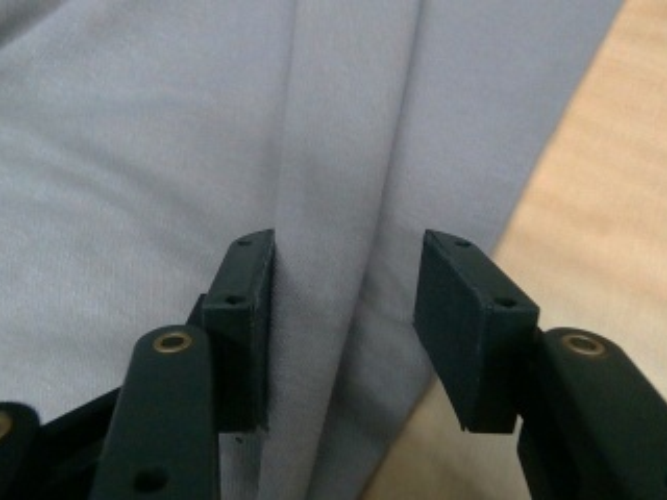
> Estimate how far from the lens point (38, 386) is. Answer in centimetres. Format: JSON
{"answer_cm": 8.7}
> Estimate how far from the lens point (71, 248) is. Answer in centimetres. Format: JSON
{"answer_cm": 9.9}
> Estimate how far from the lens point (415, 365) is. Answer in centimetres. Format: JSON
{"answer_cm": 9.1}
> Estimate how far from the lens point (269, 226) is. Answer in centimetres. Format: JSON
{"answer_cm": 10.6}
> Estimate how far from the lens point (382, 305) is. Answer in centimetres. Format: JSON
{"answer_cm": 9.7}
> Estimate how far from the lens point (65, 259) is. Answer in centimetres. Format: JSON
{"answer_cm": 9.8}
